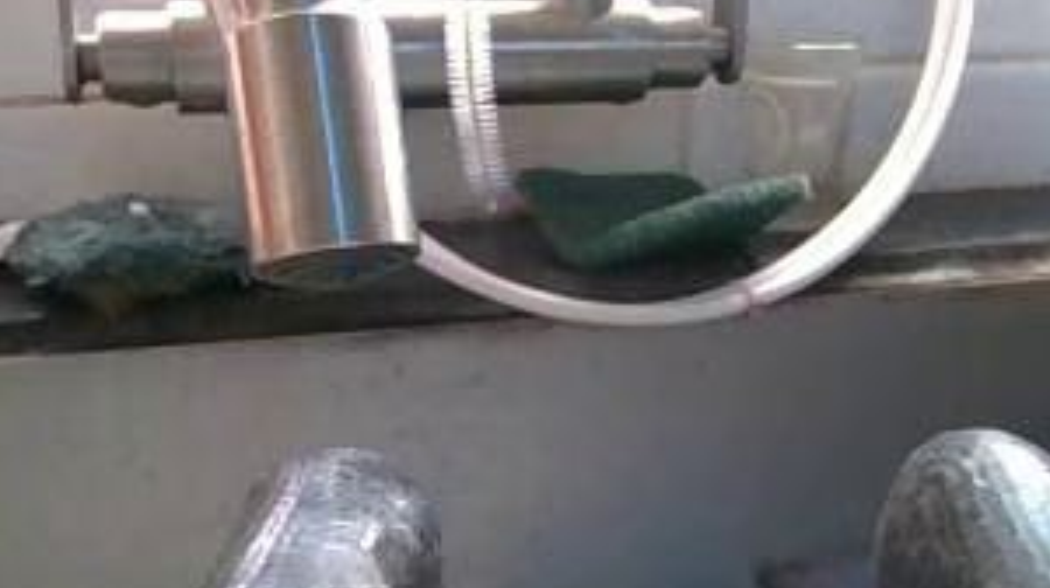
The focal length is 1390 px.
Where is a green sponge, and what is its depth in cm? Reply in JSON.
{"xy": [649, 215], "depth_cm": 38.6}
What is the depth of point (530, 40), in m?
0.385
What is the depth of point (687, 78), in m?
0.403
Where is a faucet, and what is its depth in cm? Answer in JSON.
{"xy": [316, 61], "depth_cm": 18.3}
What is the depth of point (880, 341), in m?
0.435
